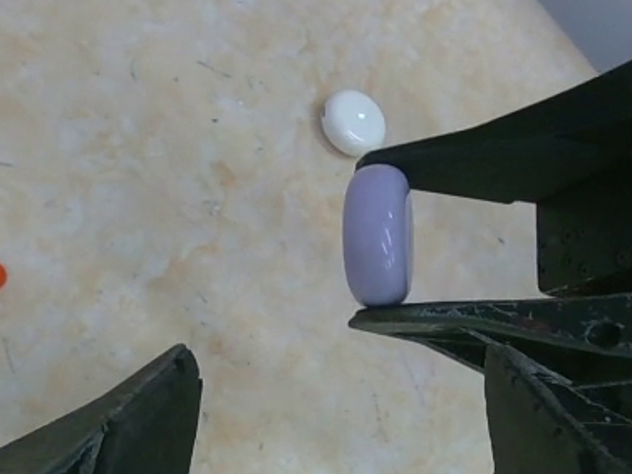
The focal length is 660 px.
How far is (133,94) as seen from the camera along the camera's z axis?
1.357 feet

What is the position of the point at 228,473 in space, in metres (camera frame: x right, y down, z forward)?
(-0.048, 0.131, 0.358)

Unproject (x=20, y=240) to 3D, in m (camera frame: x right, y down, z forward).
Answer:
(-0.155, 0.002, 0.350)

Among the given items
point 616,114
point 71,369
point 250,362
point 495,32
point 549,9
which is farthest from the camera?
point 549,9

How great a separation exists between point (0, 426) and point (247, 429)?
0.420 ft

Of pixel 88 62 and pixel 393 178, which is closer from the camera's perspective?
pixel 393 178

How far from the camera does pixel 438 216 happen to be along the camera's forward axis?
19.87 inches

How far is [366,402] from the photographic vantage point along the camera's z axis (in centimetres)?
41.6

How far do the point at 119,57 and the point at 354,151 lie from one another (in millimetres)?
167

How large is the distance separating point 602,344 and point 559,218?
0.08 meters

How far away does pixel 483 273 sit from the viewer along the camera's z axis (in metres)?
0.51

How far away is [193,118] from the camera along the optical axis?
16.89 inches

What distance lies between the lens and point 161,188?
1.312 feet

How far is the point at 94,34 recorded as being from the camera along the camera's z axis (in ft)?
1.36

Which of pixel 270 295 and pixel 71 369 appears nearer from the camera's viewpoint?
pixel 71 369

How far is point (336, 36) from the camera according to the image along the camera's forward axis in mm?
518

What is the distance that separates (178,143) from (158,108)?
0.03 metres

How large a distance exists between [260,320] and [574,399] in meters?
0.30

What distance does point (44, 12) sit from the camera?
404mm

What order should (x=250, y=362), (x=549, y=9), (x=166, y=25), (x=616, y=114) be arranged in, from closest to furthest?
(x=616, y=114) < (x=250, y=362) < (x=166, y=25) < (x=549, y=9)

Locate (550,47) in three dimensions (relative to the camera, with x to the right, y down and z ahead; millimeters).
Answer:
(237, -191, 665)

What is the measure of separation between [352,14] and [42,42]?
245 mm

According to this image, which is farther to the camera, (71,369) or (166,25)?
(166,25)
